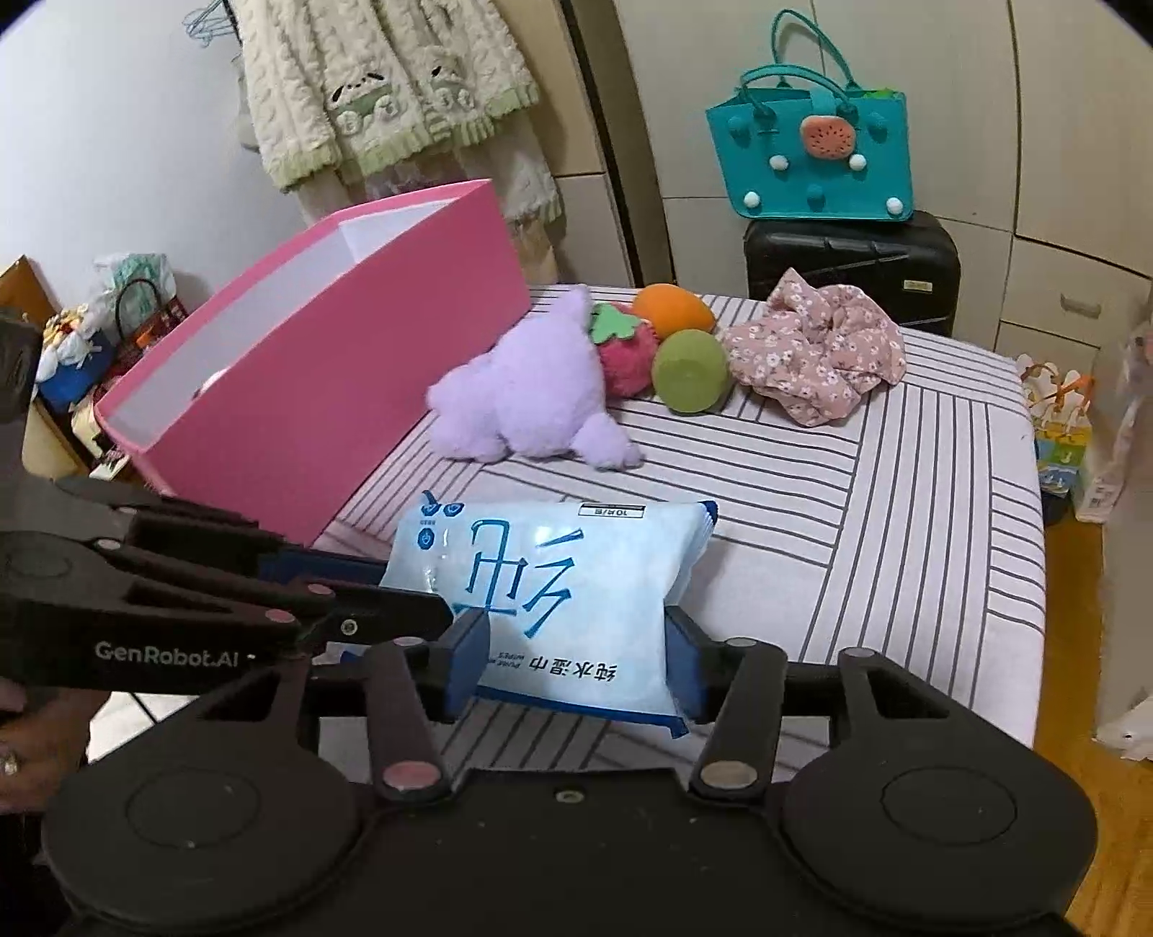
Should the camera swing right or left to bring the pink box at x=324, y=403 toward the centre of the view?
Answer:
left
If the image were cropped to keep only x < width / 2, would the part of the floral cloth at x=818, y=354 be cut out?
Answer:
yes
